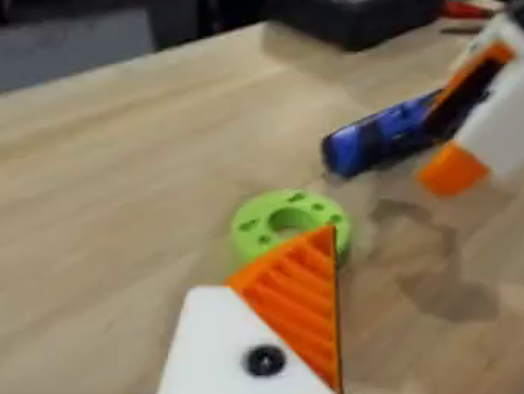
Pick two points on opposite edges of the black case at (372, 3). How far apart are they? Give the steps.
True size ≈ 26.3 cm
Endpoints: (266, 3), (442, 3)
Size in the image = 442 − 266 = 176 px
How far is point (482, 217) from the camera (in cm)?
48.6
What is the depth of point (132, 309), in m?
0.369
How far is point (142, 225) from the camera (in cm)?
43.5
